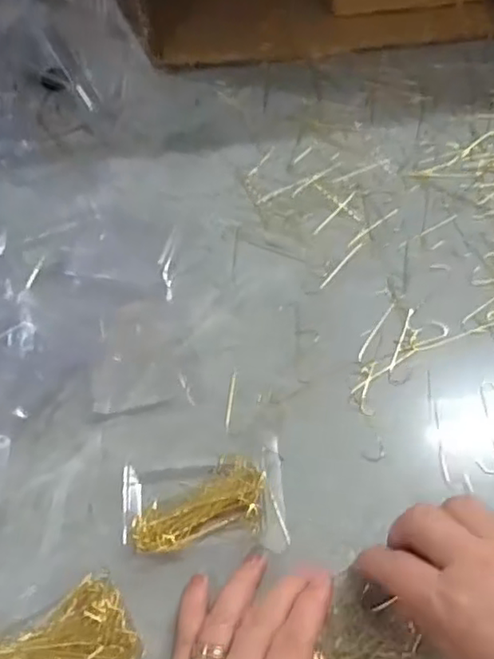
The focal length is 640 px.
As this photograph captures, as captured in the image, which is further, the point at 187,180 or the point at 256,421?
the point at 187,180

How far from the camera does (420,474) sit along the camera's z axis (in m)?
0.360

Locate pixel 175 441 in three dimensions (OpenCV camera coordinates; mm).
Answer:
(-43, 68, 384)

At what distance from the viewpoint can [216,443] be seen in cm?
38.1

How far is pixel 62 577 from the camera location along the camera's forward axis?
33.9 centimetres

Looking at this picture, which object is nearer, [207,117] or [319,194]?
[319,194]

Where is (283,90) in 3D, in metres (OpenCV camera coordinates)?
(0.034, -0.200, 0.587)

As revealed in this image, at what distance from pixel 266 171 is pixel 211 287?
0.119 metres

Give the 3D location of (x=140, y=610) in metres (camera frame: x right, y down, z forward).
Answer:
(-0.056, 0.147, 0.324)

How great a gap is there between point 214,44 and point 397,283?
306 millimetres

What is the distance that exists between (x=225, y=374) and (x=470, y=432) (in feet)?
0.517

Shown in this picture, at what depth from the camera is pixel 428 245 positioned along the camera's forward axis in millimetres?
469

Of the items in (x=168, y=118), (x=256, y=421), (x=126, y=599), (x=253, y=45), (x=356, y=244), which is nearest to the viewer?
(x=126, y=599)

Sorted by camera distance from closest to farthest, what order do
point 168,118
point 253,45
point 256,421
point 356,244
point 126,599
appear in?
point 126,599 < point 256,421 < point 356,244 < point 168,118 < point 253,45

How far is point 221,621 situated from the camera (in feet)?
0.977

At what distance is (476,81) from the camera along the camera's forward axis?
59.4cm

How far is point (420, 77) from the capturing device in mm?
599

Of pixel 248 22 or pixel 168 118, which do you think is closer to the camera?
pixel 168 118

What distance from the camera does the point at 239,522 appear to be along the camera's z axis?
0.346 meters

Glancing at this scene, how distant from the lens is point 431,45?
62.6cm

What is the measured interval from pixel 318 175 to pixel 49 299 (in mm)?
222

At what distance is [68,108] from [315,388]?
1.112 ft

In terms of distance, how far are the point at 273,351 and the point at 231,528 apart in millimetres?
124
